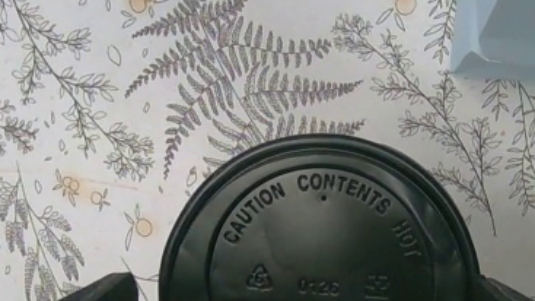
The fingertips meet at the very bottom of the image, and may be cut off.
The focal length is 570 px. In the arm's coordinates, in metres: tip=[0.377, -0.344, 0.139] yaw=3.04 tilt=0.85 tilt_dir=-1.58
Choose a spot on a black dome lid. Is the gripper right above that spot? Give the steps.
Black dome lid: at (319, 287)
Spot straight below the gripper: (302, 290)
Offset right in the picture ~ 0.005 m
Offset up in the picture ~ 0.002 m
Picture right, in the arm's axes = (cos(yaw), sin(yaw)) = (cos(3.04), sin(3.04)) = (-0.995, 0.101)
Picture up, in the arm's axes = (-sin(yaw), cos(yaw)) = (-0.101, -0.995)
Move = offset right * picture right + offset up * picture up = 0.005 * (-0.995, 0.101) + 0.002 * (-0.101, -0.995) = (-0.005, -0.001) m
New position = tip + move = (0.377, -0.344) + (-0.005, -0.001) = (0.372, -0.345) m
Length of the move = sqrt((-0.005)**2 + (-0.001)**2) = 0.005 m
Lined up (within 0.02 m)? 0.005 < 0.02, so yes
